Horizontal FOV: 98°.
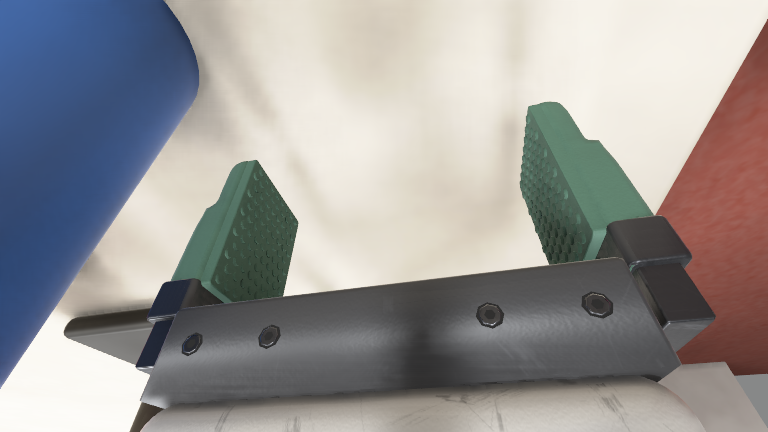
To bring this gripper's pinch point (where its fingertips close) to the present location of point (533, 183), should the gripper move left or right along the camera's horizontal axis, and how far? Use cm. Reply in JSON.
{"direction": "right", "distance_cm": 4.7}

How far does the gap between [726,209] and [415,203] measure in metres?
1.820

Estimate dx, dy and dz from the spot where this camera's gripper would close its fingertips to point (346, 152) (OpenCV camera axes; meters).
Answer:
(-0.023, -0.015, 0.038)

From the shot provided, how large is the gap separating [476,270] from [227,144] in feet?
0.614

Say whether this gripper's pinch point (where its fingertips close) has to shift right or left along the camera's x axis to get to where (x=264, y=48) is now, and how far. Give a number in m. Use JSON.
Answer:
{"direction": "left", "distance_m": 0.050}

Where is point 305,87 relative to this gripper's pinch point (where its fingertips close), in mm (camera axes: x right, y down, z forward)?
(-37, -38, 12)

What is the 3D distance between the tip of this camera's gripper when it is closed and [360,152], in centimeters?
4.4

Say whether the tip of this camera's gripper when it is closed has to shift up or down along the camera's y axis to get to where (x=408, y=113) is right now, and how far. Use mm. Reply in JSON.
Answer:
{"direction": "up", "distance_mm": 30}

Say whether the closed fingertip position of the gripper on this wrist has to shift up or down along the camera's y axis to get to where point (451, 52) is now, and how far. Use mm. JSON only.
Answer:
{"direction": "up", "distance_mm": 47}

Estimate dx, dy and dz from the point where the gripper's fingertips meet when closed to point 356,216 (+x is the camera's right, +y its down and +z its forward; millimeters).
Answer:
(-21, 17, 76)

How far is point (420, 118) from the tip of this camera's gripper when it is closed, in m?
0.039

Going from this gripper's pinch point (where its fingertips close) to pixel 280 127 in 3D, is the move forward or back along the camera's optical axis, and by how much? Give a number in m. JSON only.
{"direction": "forward", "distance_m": 0.027}

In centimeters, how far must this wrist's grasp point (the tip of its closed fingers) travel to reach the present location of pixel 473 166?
6.3

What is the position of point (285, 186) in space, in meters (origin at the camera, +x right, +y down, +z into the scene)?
(-0.054, -0.016, 0.186)

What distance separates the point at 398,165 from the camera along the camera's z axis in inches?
6.90

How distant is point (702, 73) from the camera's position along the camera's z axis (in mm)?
139

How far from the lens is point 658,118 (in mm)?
155

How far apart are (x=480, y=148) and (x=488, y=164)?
0.040ft

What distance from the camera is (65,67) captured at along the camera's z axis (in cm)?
8.2

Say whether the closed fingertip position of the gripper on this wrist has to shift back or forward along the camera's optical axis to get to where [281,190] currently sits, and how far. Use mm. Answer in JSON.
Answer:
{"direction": "forward", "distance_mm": 58}
